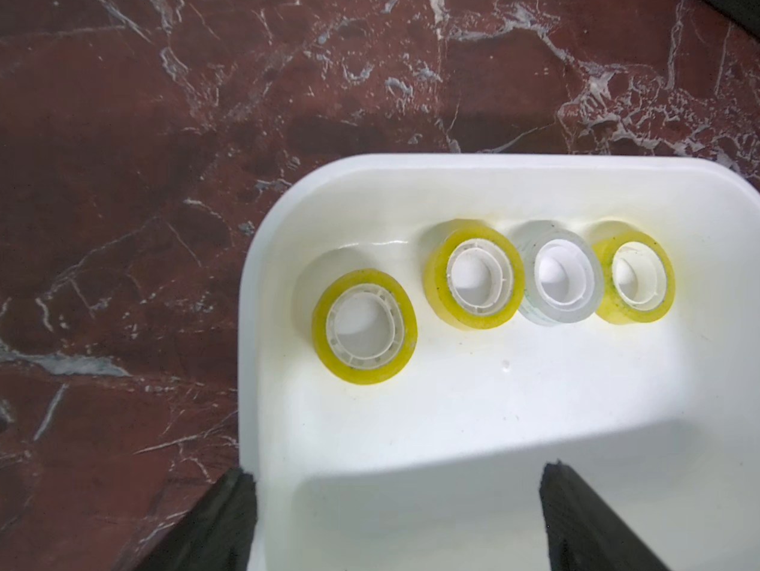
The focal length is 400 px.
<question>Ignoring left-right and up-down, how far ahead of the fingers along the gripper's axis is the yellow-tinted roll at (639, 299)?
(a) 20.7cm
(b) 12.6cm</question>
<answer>(b) 12.6cm</answer>
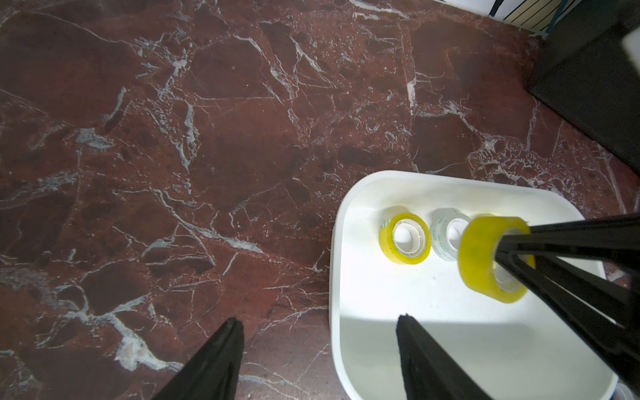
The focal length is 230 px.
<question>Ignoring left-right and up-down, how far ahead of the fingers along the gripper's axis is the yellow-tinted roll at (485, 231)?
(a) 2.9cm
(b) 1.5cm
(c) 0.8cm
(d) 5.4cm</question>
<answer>(d) 5.4cm</answer>
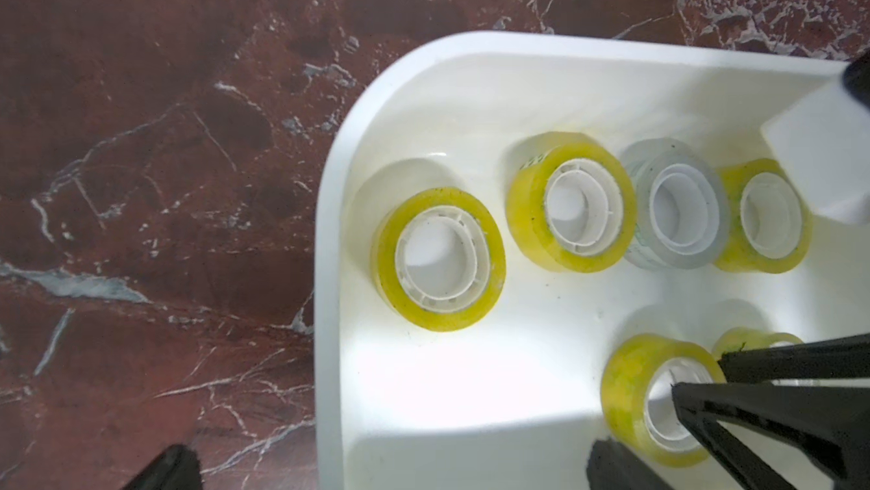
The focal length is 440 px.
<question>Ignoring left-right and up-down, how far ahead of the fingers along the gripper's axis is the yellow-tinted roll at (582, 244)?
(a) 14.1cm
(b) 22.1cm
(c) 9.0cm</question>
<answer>(c) 9.0cm</answer>
